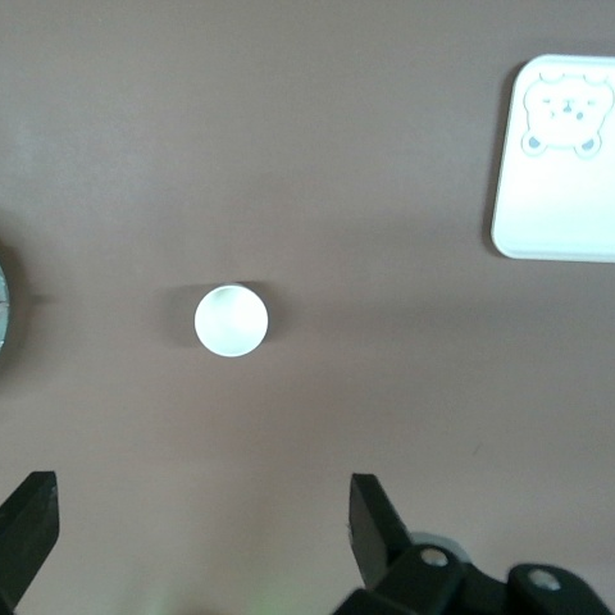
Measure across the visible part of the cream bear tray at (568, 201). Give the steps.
Actual size ≈ 22.7 cm
Opposite edges: (565, 258), (573, 56)
Apparent size = sqrt((573 - 565)^2 + (258 - 56)^2) = 202 px
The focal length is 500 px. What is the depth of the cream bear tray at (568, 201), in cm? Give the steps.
Depth = focal length * actual size / apparent size = 500 * 22.7 / 202 = 56.2 cm
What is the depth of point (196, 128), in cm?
56.3
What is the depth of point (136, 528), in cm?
67.6
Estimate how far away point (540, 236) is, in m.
0.592
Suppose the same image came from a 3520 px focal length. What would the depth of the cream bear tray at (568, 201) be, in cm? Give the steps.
Depth = focal length * actual size / apparent size = 3520 * 22.7 / 202 = 395.6 cm
